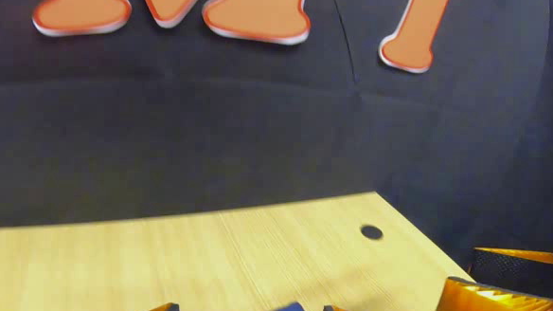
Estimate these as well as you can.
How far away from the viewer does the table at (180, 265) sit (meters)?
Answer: 0.471 m.
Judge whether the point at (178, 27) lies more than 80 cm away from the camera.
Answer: No.
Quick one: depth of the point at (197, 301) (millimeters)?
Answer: 405 mm.
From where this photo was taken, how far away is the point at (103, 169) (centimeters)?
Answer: 43.7 cm.
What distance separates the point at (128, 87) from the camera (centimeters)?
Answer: 37.3 cm.
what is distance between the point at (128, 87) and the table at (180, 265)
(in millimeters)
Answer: 341 mm.
